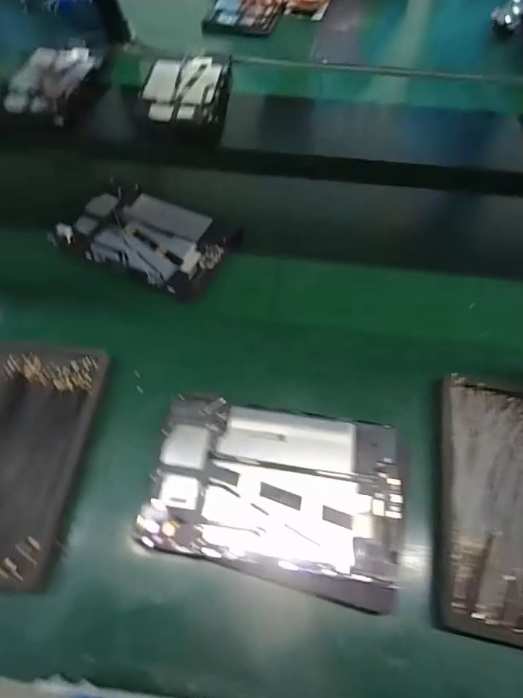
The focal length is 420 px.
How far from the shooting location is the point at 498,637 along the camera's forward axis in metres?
0.353

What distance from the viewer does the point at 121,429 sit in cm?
46.7

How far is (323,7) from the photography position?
94.9 cm

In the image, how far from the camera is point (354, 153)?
4.938 ft

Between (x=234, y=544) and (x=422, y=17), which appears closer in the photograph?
(x=234, y=544)

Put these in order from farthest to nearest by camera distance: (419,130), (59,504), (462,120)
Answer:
(419,130)
(462,120)
(59,504)

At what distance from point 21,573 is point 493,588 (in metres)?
0.423

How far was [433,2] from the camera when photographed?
4.088ft

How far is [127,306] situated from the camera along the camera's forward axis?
1.766 ft

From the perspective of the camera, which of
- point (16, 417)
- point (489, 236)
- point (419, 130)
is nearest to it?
point (16, 417)

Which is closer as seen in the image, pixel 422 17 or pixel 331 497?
pixel 331 497

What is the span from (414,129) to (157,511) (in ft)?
4.823

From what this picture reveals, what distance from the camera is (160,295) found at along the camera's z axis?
1.844 feet

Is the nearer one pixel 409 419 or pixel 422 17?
pixel 409 419

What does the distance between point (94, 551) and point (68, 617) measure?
0.183 ft

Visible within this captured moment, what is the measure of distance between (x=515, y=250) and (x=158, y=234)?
2.823 feet

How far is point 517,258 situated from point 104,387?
992 millimetres

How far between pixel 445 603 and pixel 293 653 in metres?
0.141

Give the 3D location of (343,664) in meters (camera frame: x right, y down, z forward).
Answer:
(0.070, 0.269, 0.358)

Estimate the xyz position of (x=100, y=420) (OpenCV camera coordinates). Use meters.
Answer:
(-0.179, 0.080, 0.464)

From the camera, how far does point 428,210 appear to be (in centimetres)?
110.7

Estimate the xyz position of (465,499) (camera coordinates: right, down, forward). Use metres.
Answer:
(0.201, 0.148, 0.413)

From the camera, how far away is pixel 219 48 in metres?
0.935
